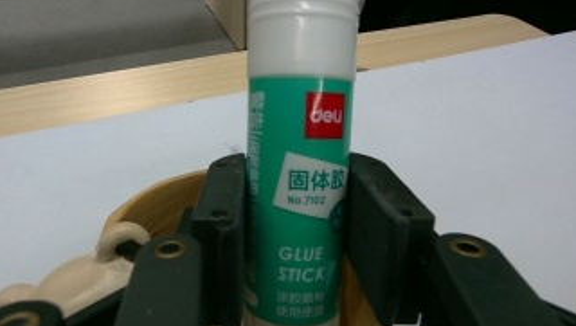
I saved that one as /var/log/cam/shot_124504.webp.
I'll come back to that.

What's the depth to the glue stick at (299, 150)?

around 0.073 m

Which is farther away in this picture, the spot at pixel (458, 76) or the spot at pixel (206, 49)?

the spot at pixel (206, 49)

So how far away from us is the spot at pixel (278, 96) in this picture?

around 0.072 m

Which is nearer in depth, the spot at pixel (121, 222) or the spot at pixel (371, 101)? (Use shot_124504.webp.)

the spot at pixel (121, 222)

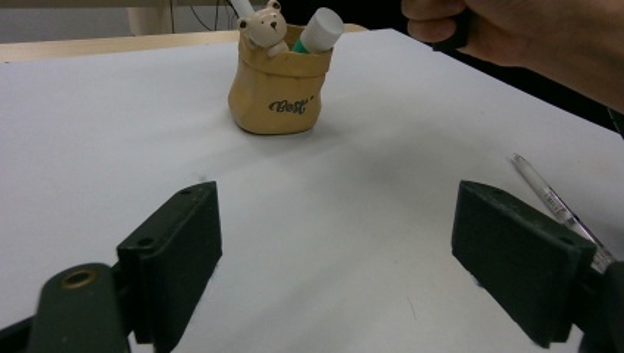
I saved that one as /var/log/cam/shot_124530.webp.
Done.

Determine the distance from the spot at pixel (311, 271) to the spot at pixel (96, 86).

around 0.264 m

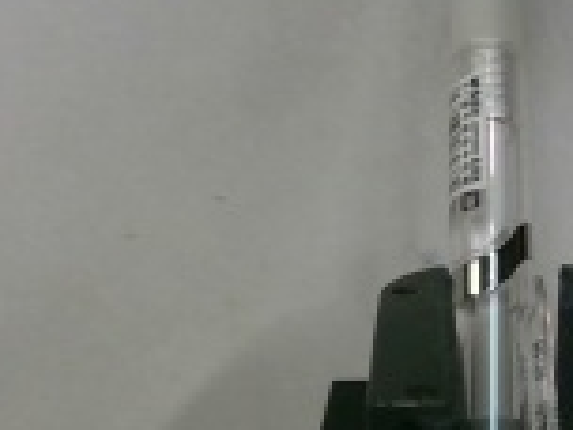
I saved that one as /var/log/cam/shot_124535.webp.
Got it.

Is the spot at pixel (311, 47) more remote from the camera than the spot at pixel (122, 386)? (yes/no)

yes

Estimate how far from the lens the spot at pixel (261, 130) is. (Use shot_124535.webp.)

around 0.152 m

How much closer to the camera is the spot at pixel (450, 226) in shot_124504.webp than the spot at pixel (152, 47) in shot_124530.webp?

0.207 m

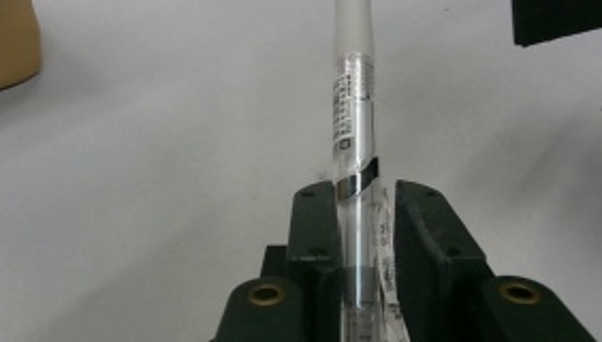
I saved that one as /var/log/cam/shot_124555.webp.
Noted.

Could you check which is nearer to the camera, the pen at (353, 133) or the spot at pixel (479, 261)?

the spot at pixel (479, 261)

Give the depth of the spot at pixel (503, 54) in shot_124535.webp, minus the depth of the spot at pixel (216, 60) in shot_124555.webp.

-0.128 m

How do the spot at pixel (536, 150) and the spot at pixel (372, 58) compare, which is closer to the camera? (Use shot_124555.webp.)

the spot at pixel (372, 58)

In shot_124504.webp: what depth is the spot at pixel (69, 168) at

around 0.223 m

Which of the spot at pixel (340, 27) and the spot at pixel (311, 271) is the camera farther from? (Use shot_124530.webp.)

the spot at pixel (340, 27)

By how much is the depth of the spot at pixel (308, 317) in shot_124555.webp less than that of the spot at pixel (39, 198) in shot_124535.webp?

0.073 m

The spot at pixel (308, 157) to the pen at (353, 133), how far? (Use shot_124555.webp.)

around 0.113 m

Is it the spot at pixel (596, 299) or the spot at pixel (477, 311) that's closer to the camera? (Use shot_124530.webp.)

the spot at pixel (596, 299)

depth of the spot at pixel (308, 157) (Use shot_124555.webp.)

around 0.206 m

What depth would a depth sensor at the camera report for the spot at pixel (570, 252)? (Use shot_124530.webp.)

around 0.064 m

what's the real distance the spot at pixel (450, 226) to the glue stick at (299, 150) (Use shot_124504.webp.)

around 0.167 m

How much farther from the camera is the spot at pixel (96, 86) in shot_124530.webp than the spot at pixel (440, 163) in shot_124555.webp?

0.071 m

